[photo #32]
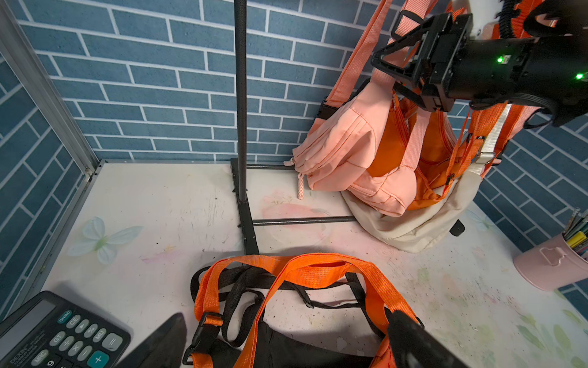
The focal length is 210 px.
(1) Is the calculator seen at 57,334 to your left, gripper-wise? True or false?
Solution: True
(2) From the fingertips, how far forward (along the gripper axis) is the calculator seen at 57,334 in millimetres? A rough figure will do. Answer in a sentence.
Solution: Looking down the gripper's axis, the fingertips are behind the calculator seen at 57,334 by 111 mm.
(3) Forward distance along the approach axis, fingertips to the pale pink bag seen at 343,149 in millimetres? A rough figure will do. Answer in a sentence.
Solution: The approach depth from the fingertips to the pale pink bag seen at 343,149 is about 297 mm.
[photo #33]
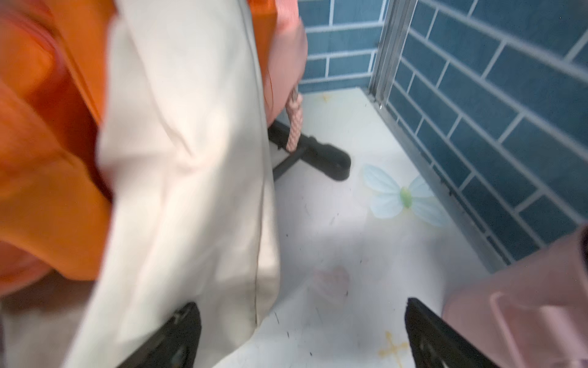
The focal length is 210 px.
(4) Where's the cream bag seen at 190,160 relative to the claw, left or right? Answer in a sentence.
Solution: For alignment with the cream bag seen at 190,160, the direction of travel is left.
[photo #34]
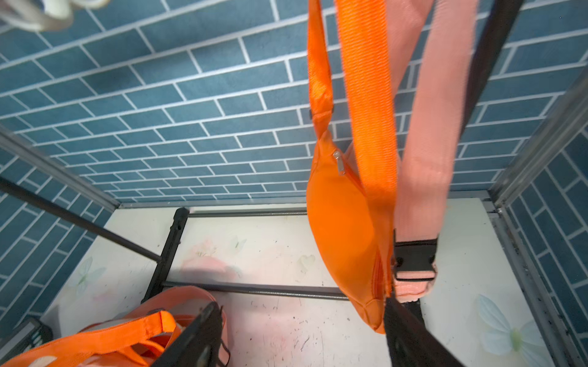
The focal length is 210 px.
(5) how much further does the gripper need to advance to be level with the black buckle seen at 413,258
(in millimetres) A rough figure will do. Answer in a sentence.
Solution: The gripper's remaining advance to be level with the black buckle seen at 413,258 is 110 mm.
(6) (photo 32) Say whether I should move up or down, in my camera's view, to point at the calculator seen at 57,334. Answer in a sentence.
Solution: In the camera picture, the jaws need to travel toward the calculator seen at 57,334 by going down.
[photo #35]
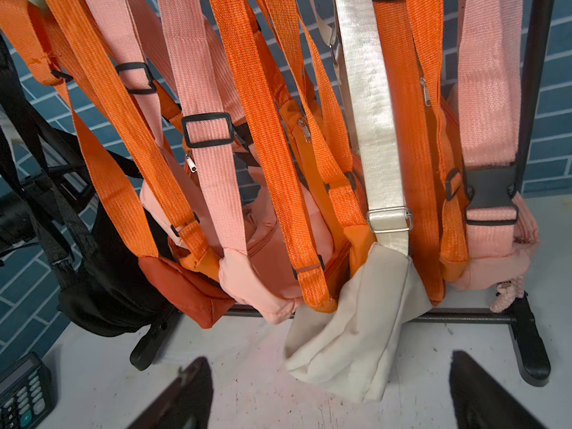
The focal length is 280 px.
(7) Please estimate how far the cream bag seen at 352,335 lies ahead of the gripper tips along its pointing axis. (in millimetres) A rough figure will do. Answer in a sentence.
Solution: To be level with the cream bag seen at 352,335, the gripper must still advance 134 mm.
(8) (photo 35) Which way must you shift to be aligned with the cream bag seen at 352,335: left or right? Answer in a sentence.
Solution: In the photo, the cream bag seen at 352,335 is found to the right of the gripper.
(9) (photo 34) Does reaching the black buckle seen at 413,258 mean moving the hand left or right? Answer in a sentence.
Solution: Aligning the TCP with the black buckle seen at 413,258 requires a shift to the right.
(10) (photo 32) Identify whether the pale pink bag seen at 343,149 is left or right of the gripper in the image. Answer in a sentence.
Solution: Relative to the end effector, the pale pink bag seen at 343,149 falls on the right.
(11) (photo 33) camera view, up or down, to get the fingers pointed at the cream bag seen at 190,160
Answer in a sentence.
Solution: Aiming the end effector at the cream bag seen at 190,160 requires, in the camera image, a move up.
